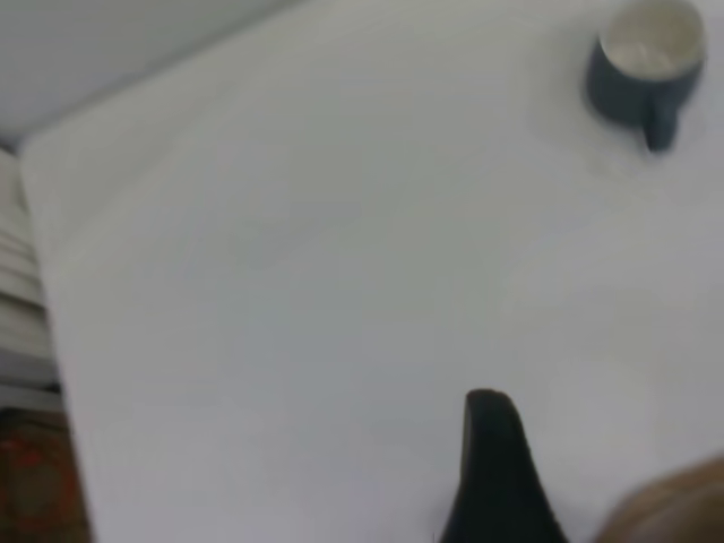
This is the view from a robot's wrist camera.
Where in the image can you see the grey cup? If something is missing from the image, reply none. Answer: (647, 62)
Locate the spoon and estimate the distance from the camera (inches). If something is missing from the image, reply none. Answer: none
